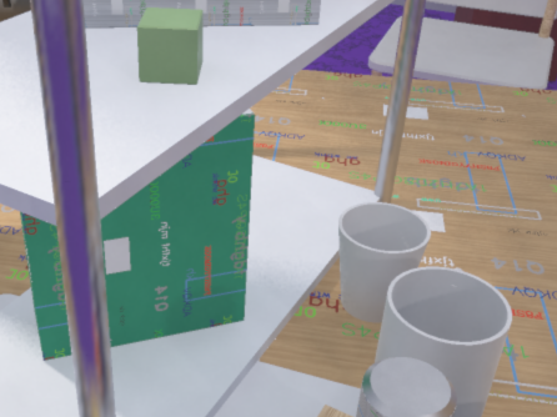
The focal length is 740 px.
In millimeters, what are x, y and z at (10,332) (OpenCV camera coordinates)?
(-227, 106, 615)

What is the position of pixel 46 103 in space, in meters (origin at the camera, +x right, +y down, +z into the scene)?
(-0.094, -0.043, 0.295)

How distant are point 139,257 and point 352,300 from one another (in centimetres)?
20.7

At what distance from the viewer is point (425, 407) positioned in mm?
419

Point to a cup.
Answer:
(372, 265)

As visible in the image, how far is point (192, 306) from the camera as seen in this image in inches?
24.34

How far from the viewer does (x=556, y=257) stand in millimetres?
787

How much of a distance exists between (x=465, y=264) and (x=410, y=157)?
0.22m

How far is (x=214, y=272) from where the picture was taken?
608mm

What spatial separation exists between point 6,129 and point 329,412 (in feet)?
1.04

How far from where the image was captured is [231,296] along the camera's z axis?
62.9 centimetres

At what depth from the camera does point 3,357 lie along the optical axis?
59.0 centimetres

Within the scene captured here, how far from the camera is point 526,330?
27.08 inches

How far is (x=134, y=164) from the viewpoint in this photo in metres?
0.37
